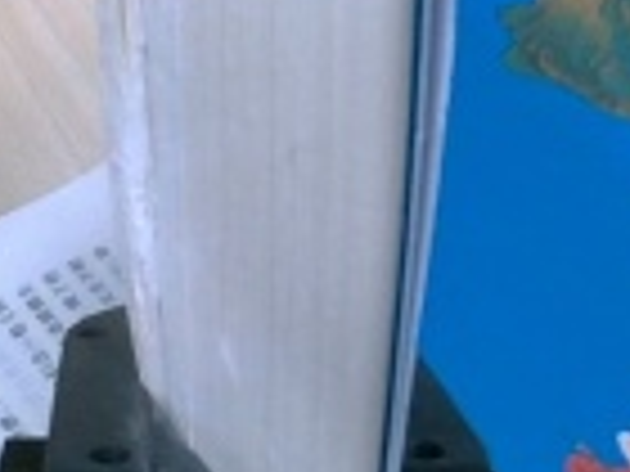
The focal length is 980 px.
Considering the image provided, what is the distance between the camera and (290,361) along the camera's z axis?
0.260 feet

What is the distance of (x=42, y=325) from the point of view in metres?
0.218

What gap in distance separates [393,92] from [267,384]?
0.99 inches

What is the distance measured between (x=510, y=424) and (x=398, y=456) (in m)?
0.150

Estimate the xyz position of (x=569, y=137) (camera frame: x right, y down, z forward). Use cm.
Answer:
(6.1, -2.4, 26.2)

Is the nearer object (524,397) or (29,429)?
(29,429)

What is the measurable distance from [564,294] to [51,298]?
119mm

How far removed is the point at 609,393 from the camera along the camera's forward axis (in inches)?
9.04

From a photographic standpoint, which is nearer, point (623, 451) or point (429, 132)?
point (429, 132)

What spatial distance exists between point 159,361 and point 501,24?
0.690 ft

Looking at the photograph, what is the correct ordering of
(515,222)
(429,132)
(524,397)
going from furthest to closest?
(515,222)
(524,397)
(429,132)

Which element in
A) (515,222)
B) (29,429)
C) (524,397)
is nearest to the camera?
(29,429)

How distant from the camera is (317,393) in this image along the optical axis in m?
0.079

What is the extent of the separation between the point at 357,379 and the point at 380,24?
0.087 feet

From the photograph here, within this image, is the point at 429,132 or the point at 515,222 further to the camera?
the point at 515,222

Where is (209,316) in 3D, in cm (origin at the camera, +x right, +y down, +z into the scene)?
(-0.9, 0.7, 8.2)

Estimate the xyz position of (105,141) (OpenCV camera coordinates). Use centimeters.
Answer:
(-5.3, -2.4, 24.7)

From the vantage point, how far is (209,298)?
81mm

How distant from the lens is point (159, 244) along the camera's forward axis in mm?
83

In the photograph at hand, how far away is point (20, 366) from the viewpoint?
21.3cm

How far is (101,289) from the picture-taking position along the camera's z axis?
225 mm

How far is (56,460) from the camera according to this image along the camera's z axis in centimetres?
7.6

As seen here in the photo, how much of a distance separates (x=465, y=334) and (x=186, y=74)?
16.4 centimetres
